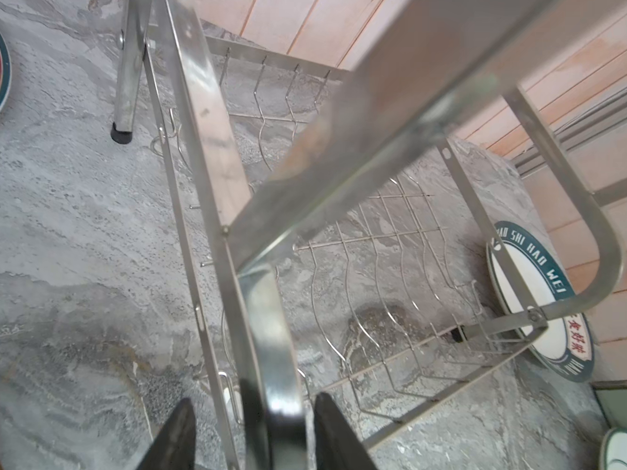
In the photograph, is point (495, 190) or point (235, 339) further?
point (495, 190)

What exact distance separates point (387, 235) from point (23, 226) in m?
0.335

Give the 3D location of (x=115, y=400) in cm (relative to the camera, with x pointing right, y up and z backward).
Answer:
(-11.6, -9.0, -16.7)

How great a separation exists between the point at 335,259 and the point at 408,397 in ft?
0.423

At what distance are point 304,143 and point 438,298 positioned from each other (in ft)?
1.181

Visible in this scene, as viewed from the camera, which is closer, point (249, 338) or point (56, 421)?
point (249, 338)

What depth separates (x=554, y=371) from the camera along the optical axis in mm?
425

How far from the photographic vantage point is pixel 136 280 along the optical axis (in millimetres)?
198

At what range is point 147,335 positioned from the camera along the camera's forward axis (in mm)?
190

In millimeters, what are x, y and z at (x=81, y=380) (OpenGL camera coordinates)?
(-133, -78, -160)

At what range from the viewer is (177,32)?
0.101 m

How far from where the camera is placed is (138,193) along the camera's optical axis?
0.222 metres

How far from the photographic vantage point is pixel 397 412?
288 millimetres

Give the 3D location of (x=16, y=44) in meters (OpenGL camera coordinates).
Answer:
(-0.231, 0.140, -0.207)

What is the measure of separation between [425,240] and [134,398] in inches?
13.98

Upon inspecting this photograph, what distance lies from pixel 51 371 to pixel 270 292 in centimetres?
16.2

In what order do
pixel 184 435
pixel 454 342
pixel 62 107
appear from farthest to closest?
pixel 454 342
pixel 62 107
pixel 184 435

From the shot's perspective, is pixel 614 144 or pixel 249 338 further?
pixel 614 144

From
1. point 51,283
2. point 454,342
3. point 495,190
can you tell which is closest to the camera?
point 51,283

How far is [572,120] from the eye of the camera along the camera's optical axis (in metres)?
0.680

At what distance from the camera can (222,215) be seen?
0.081 meters

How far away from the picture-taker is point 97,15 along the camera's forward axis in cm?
26.2

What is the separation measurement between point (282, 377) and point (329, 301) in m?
0.218
